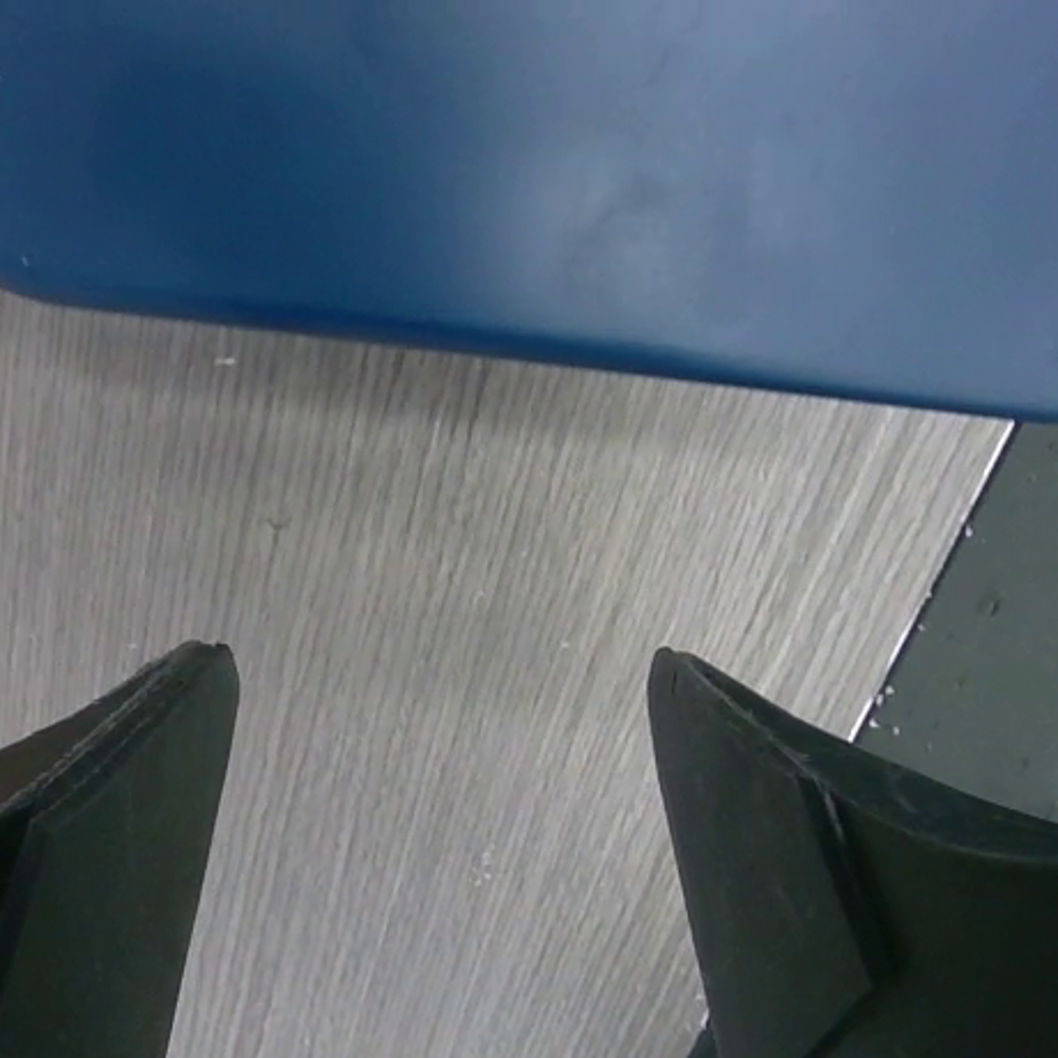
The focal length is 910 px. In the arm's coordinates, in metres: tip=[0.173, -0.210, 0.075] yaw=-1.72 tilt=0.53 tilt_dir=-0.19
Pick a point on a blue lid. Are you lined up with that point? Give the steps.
Blue lid: pixel (925, 205)
Spot straight below the gripper: (436, 542)
Error right in the picture ~ 0.063 m
Error up in the picture ~ 0.071 m
Picture right, in the arm's axes = (cos(yaw), sin(yaw)) = (cos(-1.72), sin(-1.72)) = (-0.149, -0.989)
Picture up, in the arm's axes = (-sin(yaw), cos(yaw)) = (0.989, -0.149)
Move = error right * picture right + error up * picture up = 0.063 * (-0.149, -0.989) + 0.071 * (0.989, -0.149) = (0.061, -0.073) m
Target = tip + move = (0.173, -0.210) + (0.061, -0.073) = (0.234, -0.283) m
Distance to move = sqrt(0.061**2 + (-0.073)**2) = 0.095 m
Lined up (within 0.02 m)? 0.095 >= 0.02, so no
